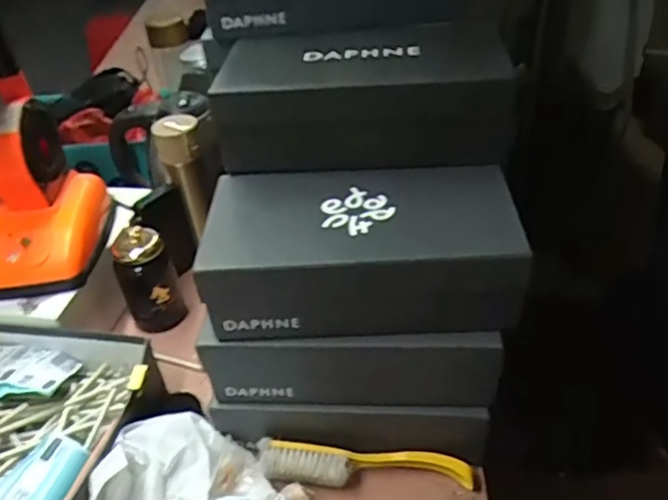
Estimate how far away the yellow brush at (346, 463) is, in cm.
67.0
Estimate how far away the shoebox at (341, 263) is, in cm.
61.6
